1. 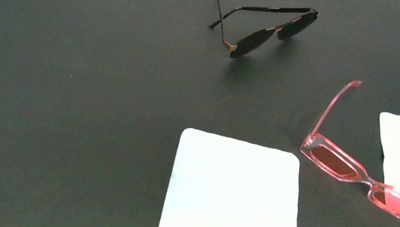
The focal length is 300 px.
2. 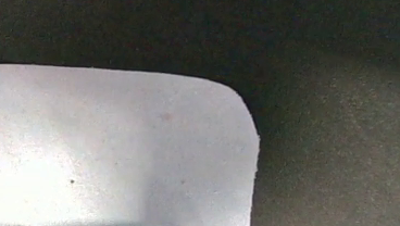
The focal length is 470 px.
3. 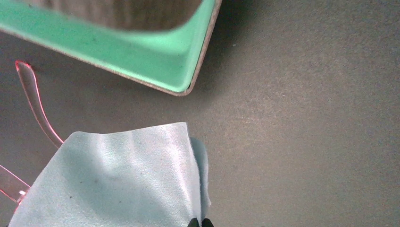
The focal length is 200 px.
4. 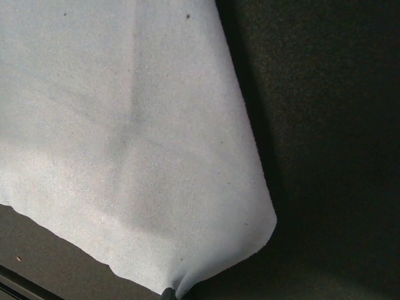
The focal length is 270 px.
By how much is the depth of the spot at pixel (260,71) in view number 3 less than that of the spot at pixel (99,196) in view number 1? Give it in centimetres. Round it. 18
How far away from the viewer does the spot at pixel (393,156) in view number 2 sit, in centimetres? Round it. 9
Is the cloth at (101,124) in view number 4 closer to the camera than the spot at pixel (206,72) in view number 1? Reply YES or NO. YES.
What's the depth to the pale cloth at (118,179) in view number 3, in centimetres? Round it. 12
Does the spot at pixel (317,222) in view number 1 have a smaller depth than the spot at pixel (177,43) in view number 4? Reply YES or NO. NO.
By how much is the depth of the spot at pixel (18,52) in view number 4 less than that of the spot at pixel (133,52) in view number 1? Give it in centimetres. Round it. 30
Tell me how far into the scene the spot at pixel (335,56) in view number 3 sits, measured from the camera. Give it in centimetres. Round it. 9
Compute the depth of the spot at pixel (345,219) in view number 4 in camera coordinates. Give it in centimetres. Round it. 7
